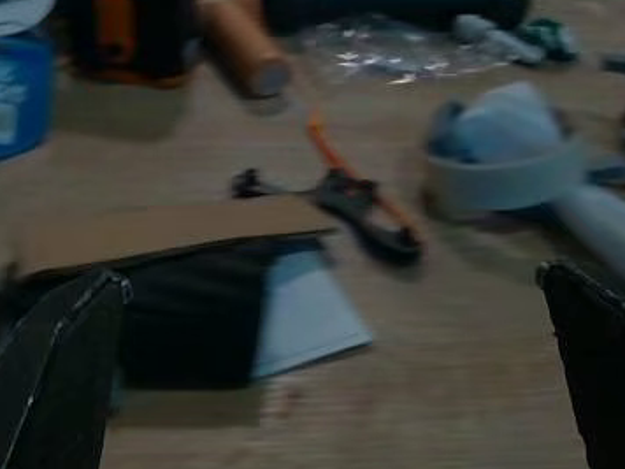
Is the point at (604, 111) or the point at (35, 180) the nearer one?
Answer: The point at (35, 180) is closest.
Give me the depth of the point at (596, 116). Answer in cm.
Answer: Close to 46.0 cm.
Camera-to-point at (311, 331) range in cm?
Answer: Roughly 29.9 cm from the viewpoint.
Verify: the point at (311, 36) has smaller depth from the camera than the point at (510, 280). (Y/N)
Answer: N
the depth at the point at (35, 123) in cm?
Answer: Approximately 38.8 cm.
